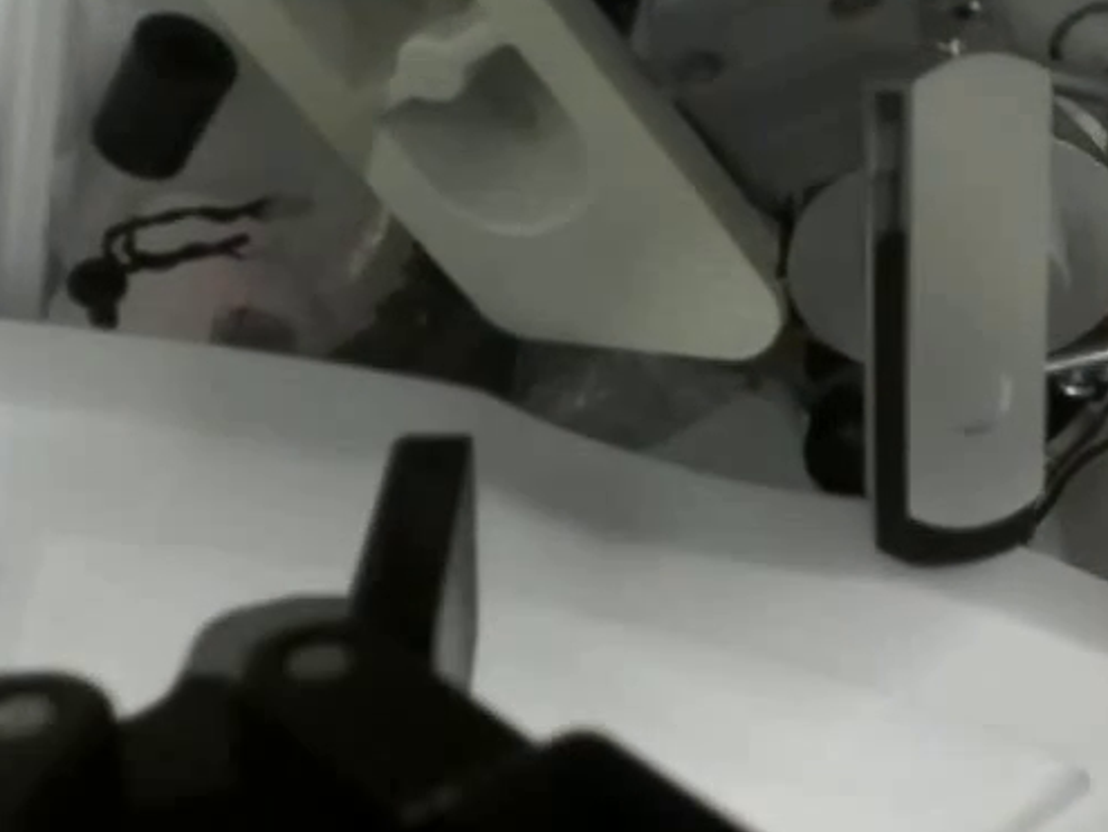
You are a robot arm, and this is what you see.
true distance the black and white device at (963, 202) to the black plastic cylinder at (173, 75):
0.09 metres
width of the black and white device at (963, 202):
0.02 metres
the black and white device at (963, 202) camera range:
0.17 metres
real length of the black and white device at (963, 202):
0.05 metres
